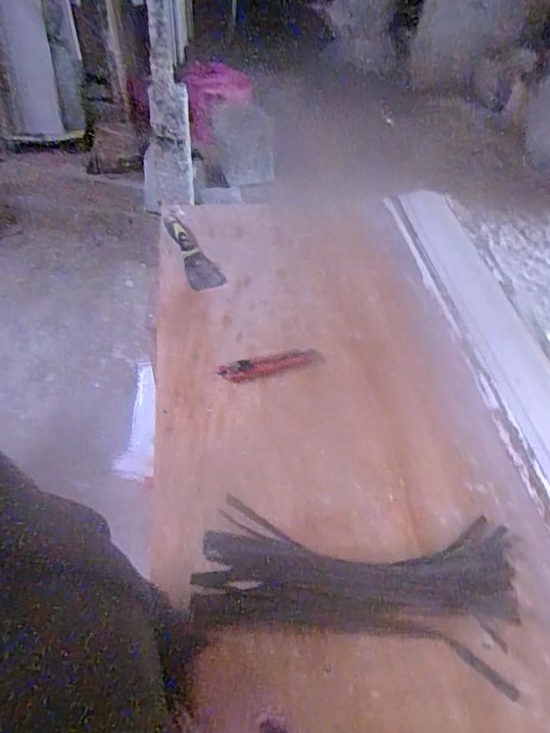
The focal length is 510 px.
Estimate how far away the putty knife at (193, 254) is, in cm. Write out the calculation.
Edge pixels: (164, 218), (217, 287)
True span parallel to the image plane ~ 15.0 cm
Span in the image = sqrt((217 - 164)**2 + (287 - 218)**2) = 87 px
Distance from the camera = focal length * true span / span in the image = 510 * 15.0 / 87 = 87.9 cm
